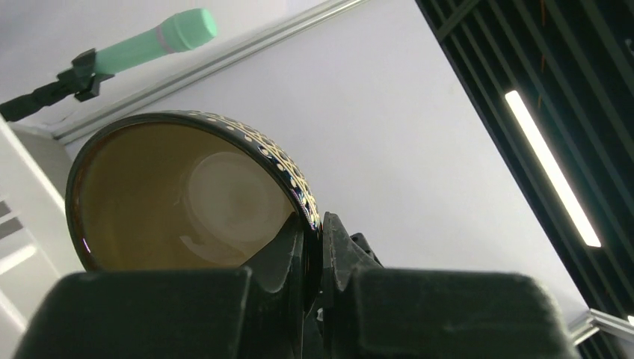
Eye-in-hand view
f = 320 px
What distance is the surface at (20,238) from the camera at? No need to be exact. Say it as you would aloud.

thirty-four centimetres

As seen in the photo, which lies farther from the camera: the surface at (79,81) or the surface at (401,43)?

the surface at (401,43)

How far is the surface at (319,117) from where the picture was taken? No need to be exact. Say it as you would aloud.

seventy-nine centimetres

how far away is the surface at (63,92) from the camera in this shot
No need to be exact. Say it as you would aloud.

forty centimetres

Depth order question: does the surface at (108,63) come after the surface at (350,265) going away from the camera? Answer yes or no.

yes

Measure how far the surface at (108,63) and the surface at (63,92) are from each other. No need to be exact. Say it as you would aloud.

seven centimetres

Now find how far the surface at (20,238) is from the surface at (319,117). No need to be exact. Say it as you would aloud.

sixty centimetres

